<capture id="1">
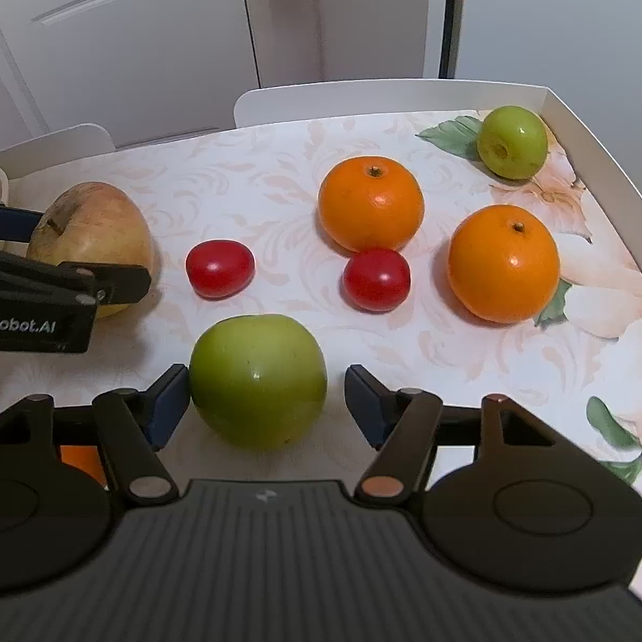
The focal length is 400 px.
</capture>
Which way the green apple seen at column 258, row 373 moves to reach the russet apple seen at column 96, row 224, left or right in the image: left.
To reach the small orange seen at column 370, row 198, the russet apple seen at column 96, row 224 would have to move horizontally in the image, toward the right.
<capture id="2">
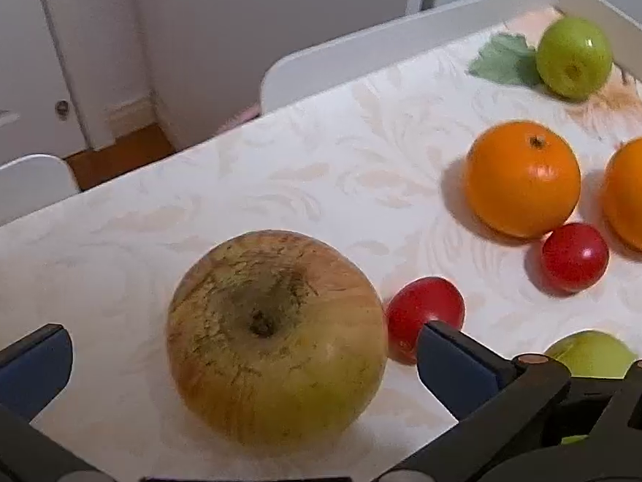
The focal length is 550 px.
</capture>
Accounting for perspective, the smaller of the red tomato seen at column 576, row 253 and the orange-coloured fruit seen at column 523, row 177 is the red tomato.
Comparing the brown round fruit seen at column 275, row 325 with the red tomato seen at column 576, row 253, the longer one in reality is the brown round fruit.
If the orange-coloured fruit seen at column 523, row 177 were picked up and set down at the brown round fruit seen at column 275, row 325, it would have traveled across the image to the left.
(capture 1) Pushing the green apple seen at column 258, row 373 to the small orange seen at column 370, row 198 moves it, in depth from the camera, farther
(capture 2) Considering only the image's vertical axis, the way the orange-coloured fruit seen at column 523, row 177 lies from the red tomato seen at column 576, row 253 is up.
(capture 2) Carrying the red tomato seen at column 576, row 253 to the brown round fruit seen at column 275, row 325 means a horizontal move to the left in the frame.
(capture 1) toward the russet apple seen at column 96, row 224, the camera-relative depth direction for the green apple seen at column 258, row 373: farther
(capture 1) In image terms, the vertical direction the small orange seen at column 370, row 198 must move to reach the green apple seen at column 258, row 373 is down.
